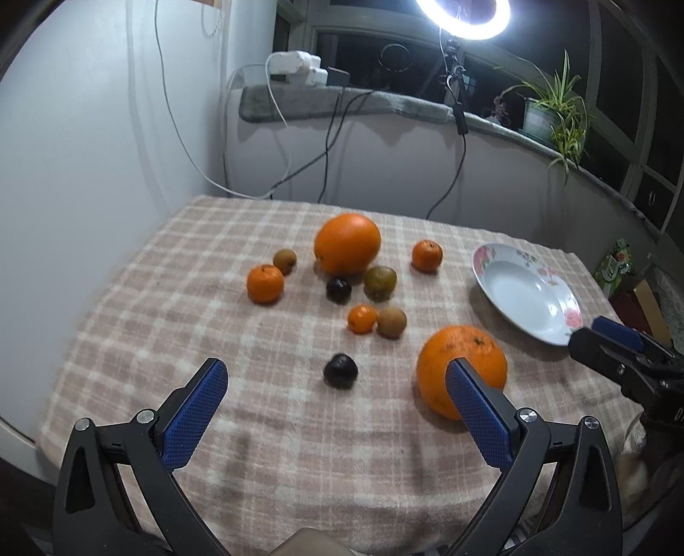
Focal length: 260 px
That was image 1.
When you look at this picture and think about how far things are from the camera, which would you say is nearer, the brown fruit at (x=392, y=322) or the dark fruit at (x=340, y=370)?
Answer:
The dark fruit.
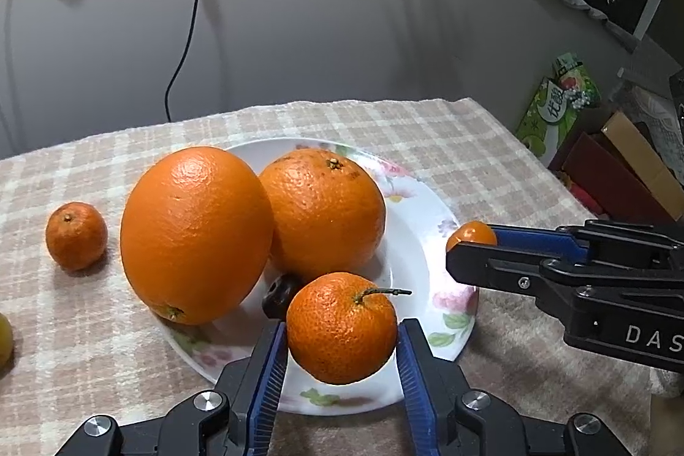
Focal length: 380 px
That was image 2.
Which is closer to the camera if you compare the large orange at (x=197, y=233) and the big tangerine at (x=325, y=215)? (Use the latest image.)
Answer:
The large orange.
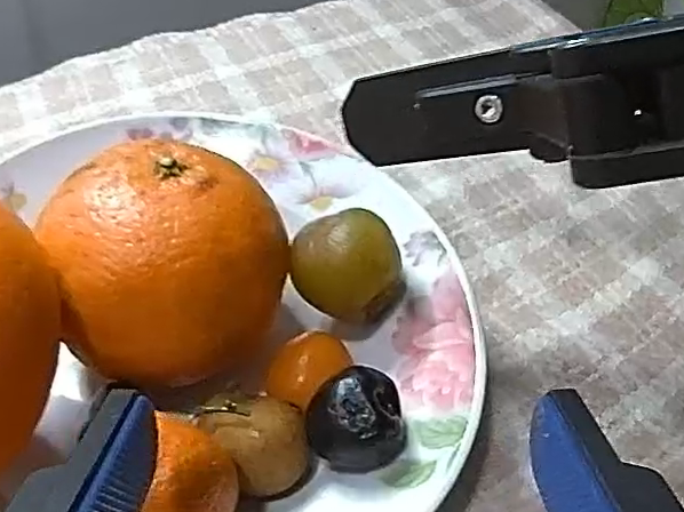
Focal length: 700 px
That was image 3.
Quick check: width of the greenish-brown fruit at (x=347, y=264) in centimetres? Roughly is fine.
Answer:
4 centimeters.
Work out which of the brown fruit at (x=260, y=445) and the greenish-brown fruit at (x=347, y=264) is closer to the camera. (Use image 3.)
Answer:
The brown fruit.
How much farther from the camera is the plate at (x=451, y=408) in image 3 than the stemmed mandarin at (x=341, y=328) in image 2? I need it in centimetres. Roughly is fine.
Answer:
7 centimeters.
